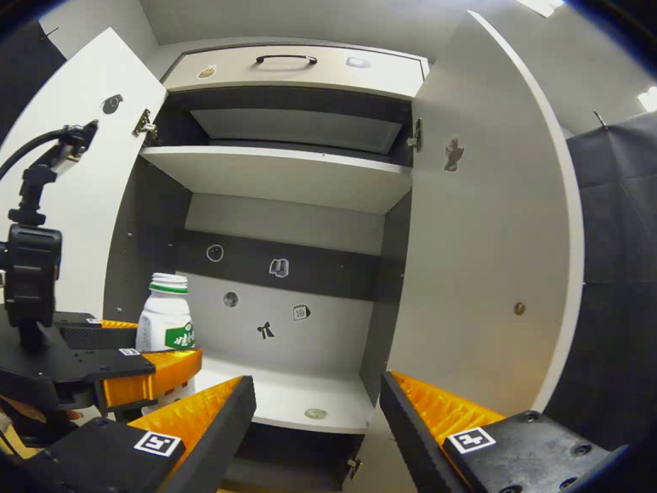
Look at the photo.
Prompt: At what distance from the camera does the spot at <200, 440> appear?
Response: Approx. 0.068 m.

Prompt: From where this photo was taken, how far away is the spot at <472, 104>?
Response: Approx. 0.195 m.

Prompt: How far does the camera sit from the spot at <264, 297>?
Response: Approx. 0.580 m.

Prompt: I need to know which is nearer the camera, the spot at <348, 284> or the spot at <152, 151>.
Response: The spot at <152, 151>.

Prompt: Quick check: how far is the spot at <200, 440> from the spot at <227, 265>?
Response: Approx. 0.551 m.

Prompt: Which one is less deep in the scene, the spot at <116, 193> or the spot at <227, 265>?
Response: The spot at <116, 193>.

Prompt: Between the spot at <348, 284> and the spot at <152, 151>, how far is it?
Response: Approx. 0.502 m.

